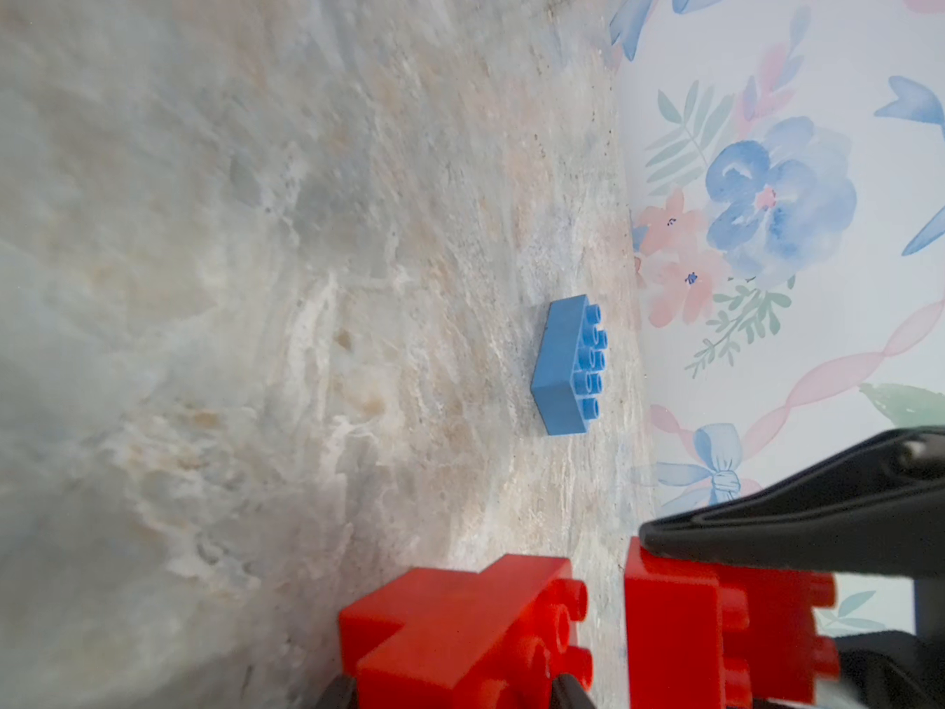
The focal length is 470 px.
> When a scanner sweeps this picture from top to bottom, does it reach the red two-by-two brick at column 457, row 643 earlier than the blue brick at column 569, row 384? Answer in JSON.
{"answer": "no"}
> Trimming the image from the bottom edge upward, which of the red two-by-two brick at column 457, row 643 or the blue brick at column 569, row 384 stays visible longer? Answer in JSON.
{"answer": "the blue brick"}
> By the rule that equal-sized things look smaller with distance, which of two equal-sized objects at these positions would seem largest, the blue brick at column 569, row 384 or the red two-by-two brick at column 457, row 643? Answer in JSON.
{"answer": "the red two-by-two brick"}
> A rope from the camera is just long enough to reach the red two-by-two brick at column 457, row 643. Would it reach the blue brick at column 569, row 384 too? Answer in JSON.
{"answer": "no"}
